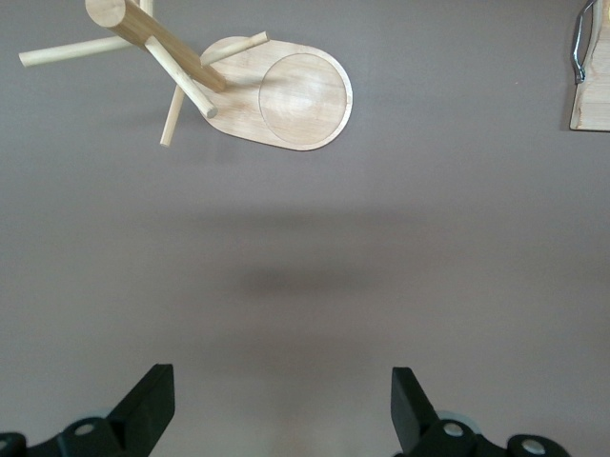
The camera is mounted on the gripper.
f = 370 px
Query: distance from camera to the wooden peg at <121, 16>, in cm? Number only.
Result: 22.4
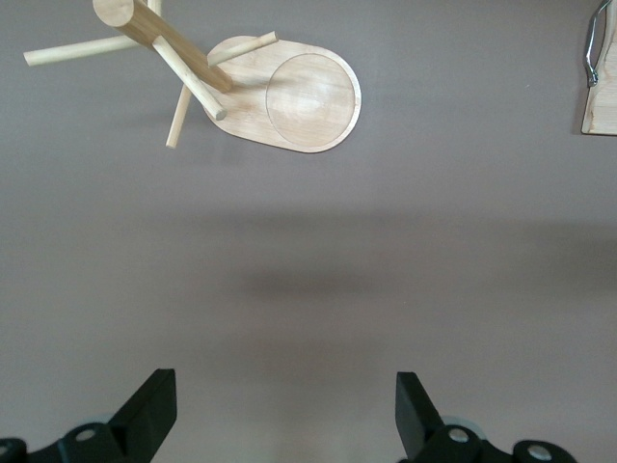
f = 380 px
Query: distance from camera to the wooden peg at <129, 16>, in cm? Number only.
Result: 22.1
